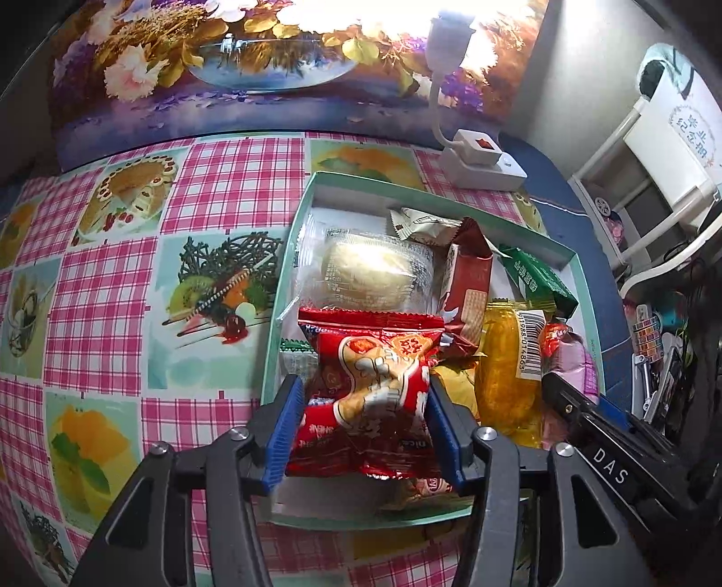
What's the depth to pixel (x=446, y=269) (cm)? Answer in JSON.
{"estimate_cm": 16.3}

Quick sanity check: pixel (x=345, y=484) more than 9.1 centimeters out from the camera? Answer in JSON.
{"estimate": true}

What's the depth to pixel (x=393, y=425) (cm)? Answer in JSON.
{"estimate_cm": 9.8}

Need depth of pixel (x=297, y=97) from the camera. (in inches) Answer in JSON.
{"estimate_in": 8.5}

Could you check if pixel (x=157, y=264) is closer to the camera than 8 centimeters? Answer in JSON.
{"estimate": false}

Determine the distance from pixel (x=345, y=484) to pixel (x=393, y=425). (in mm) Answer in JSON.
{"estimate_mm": 77}

